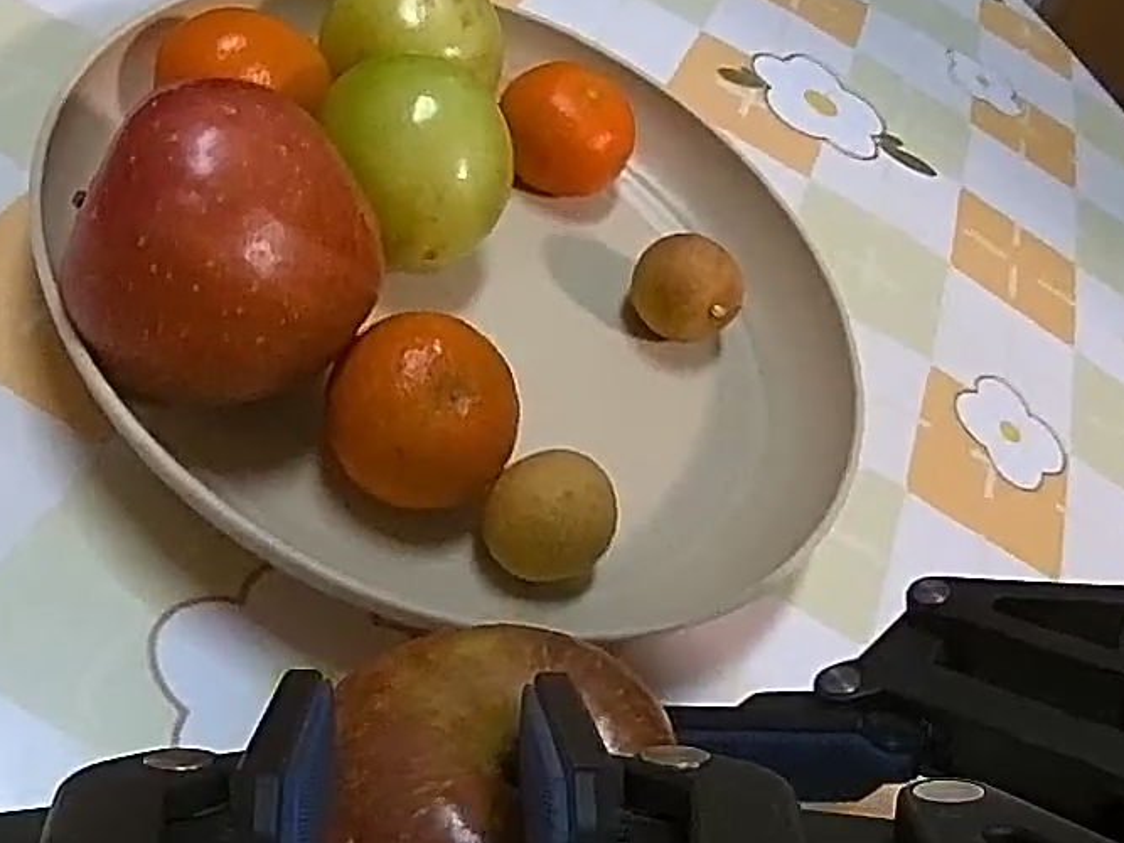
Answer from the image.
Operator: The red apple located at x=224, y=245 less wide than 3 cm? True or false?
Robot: False.
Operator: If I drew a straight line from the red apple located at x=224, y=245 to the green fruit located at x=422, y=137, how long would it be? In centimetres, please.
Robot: 7.0 cm.
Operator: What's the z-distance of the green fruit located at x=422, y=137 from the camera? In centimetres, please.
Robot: 26.5 cm.
